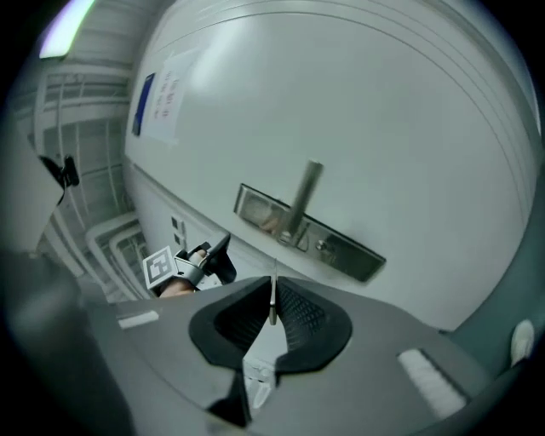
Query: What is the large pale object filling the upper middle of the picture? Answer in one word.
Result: Door
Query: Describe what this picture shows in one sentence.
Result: A fisheye view from a gripper with black fingers in front of a pale door that has a metal lever handle, with white pipes visible to the left.
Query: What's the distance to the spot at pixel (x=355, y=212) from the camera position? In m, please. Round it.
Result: 0.20 m
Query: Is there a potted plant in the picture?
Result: No, there isn't.
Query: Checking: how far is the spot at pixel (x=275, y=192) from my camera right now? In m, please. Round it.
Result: 0.24 m
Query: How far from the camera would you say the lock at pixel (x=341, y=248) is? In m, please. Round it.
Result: 0.22 m
